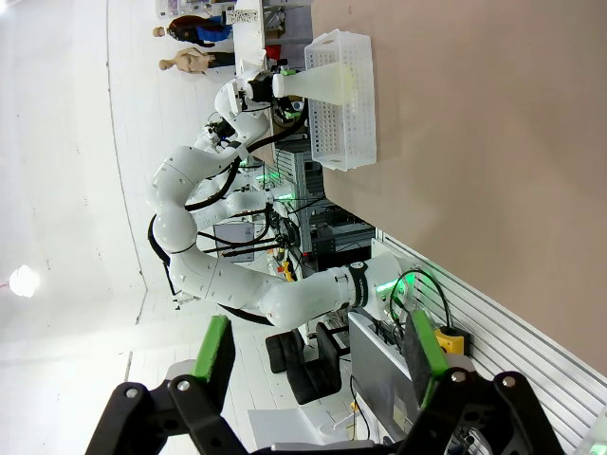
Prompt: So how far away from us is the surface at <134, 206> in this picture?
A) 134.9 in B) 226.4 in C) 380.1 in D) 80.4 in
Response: A) 134.9 in

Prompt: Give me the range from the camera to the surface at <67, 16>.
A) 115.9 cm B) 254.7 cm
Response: B) 254.7 cm

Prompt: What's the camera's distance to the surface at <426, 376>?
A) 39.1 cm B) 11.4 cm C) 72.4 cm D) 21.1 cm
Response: B) 11.4 cm

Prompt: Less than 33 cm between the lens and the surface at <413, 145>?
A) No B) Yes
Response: A) No

